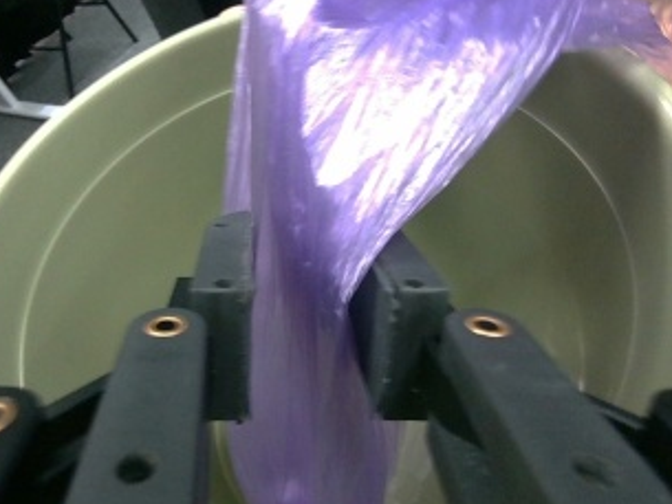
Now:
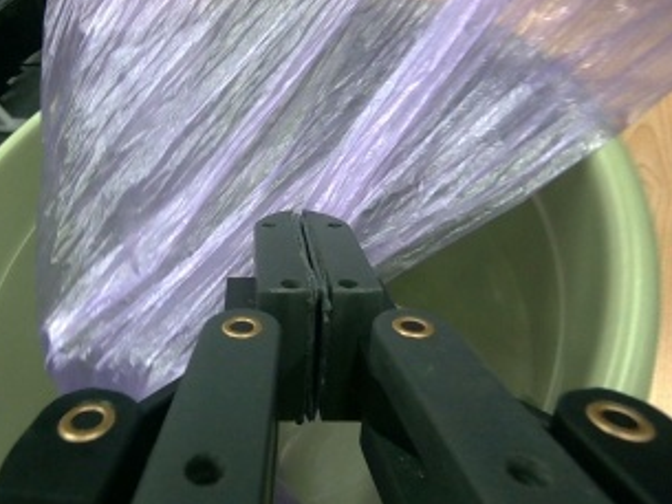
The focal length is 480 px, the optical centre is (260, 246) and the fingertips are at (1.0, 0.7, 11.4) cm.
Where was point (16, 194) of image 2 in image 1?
[73, 156]
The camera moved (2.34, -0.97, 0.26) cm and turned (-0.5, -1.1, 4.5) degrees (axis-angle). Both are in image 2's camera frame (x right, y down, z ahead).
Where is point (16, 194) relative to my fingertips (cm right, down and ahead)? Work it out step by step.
Match in image 1: (73, 156)
Lens distortion: small
Without the rotation = (73, 156) rotated by (0.5, 1.1, -4.5) degrees = (77, 167)
Disparity in x = 77 - 16 = 61 px
Pixels from centre = 77 - 260 = -183 px
Depth = (focal length * move right - pixels from centre * move ahead) / disparity = (480 * 2.34 - (-183) * 0.26) / 61 = (1123.2 - (-47.58)) / 61 = 1170.78 / 61 = 19.2 cm
Right of the camera = (x - centre x) * depth / focal length = (16 - 260) * 19.2 / 480 = -9.8 cm
Down from the camera = (y - centre y) * depth / focal length = (194 - 246) * 19.2 / 480 = -2.1 cm
From the fingertips = (right, down, depth) - fingertips = (-9.8, -2.1, 19.2) - (1.0, 0.7, 11.4) = (-10.8, -2.8, 7.8) cm
Is that point where the fingertips would close? no
